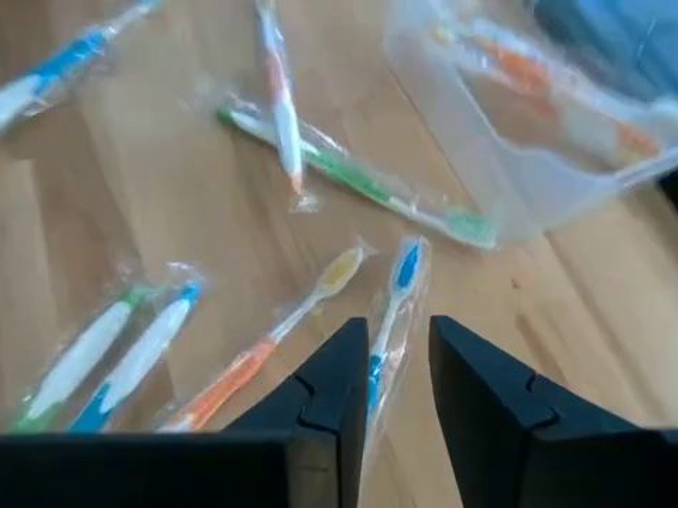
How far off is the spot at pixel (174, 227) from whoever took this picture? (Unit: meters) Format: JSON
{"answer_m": 0.248}
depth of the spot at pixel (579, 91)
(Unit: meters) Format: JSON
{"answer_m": 0.264}
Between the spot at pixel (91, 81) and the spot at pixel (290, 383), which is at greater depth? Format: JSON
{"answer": "spot at pixel (91, 81)"}
